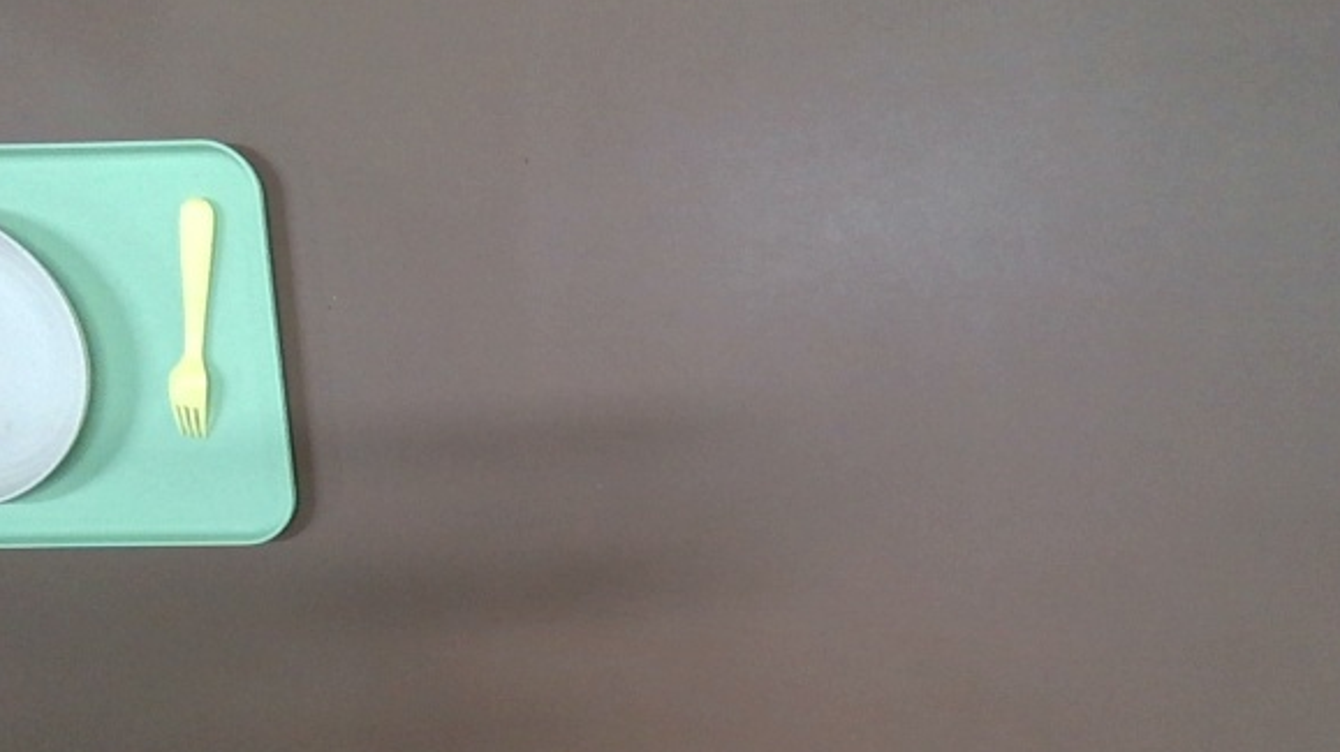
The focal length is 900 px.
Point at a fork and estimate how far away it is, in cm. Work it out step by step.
Pixel: (195, 315)
Edges: (188, 433), (195, 197)
Apparent span = sqrt((195 - 188)**2 + (433 - 197)**2) = 236 px
Actual span ~ 15.6 cm
Distance from the camera = focal length * actual span / apparent span = 900 * 15.6 / 236 = 59.5 cm
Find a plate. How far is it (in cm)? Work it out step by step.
Pixel: (3, 369)
Edges: (24, 248), (24, 491)
Apparent span = 491 - 248 = 243 px
Actual span ~ 16.4 cm
Distance from the camera = focal length * actual span / apparent span = 900 * 16.4 / 243 = 60.7 cm
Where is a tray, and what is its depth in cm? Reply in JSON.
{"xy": [248, 345], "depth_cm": 59.6}
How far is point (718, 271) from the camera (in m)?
0.579
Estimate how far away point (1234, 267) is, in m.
0.568
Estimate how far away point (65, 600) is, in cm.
64.1
